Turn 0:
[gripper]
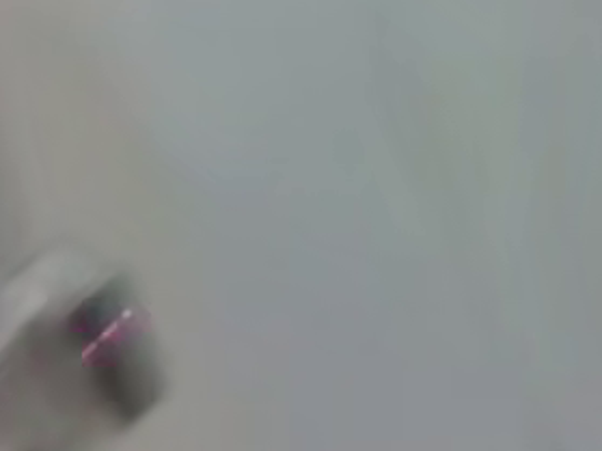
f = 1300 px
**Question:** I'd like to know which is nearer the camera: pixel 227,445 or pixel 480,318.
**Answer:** Pixel 480,318

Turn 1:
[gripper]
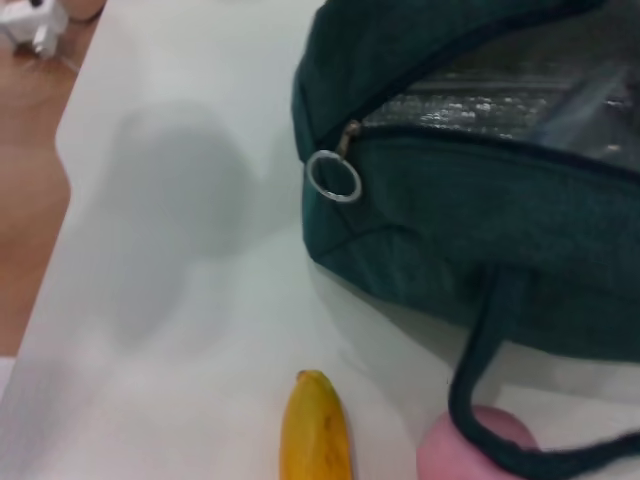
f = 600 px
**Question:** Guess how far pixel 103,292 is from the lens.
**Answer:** 373 mm

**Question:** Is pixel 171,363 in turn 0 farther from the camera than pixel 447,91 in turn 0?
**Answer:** Yes

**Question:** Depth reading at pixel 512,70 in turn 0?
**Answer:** 722 mm

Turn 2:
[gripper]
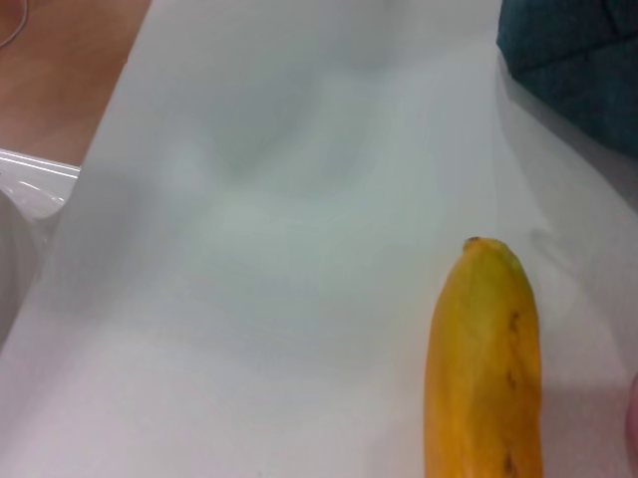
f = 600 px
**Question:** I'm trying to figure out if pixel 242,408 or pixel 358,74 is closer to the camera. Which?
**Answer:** Pixel 242,408

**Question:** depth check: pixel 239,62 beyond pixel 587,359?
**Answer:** Yes

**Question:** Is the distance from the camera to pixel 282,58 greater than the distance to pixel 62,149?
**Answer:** No

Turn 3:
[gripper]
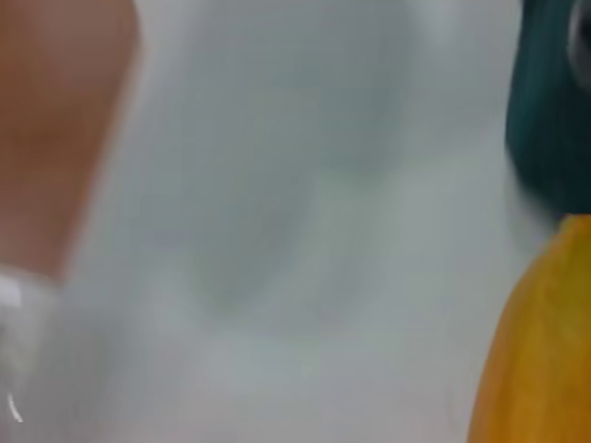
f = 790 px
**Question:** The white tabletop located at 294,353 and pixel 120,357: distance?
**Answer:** 62 mm

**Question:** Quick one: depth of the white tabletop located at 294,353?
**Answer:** 286 mm

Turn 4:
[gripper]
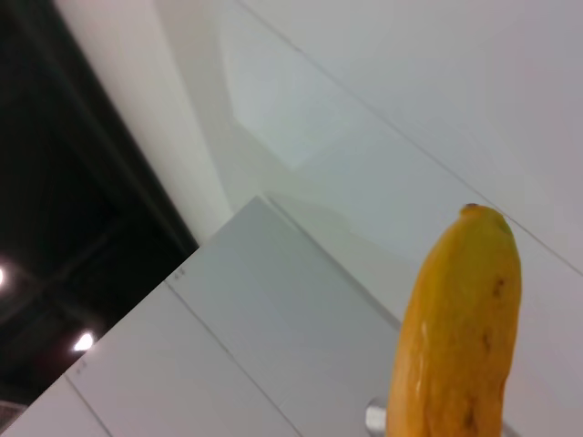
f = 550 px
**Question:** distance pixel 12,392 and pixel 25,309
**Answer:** 667 mm

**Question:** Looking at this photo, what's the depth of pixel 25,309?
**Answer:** 4583 mm

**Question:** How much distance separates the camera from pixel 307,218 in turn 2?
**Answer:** 249 mm

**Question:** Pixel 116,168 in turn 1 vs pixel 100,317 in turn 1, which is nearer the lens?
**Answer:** Pixel 100,317 in turn 1

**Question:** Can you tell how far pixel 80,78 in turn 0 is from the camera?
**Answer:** 1166 mm

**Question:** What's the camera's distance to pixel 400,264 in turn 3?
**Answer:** 299 mm

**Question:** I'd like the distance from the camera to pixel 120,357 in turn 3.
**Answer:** 287 mm

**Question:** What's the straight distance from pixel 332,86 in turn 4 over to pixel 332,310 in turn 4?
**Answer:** 790 mm

